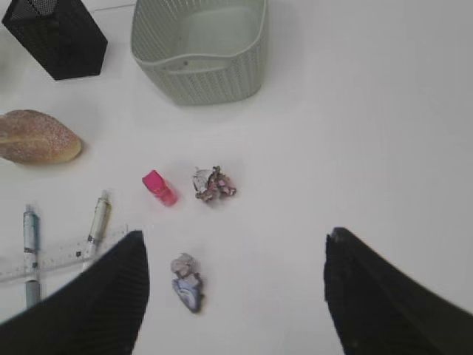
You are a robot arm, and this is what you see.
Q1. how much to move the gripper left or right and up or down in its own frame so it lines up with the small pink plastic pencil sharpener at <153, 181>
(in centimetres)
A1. left 8.1 centimetres, down 10.1 centimetres

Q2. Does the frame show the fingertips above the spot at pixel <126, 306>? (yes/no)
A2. yes

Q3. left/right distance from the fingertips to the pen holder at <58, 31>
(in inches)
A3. left 8.4 inches

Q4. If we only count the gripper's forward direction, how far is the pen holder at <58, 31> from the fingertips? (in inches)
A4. approx. 15.3 inches

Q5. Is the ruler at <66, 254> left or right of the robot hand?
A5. left

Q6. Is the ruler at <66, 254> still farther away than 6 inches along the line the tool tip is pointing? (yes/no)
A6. yes

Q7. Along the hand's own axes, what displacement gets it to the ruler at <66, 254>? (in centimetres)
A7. left 17.4 centimetres, down 17.4 centimetres, forward 21.7 centimetres

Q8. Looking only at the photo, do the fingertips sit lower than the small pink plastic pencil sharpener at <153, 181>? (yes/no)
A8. yes

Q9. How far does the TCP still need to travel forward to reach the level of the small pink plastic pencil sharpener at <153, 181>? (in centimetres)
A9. approx. 24.0 centimetres

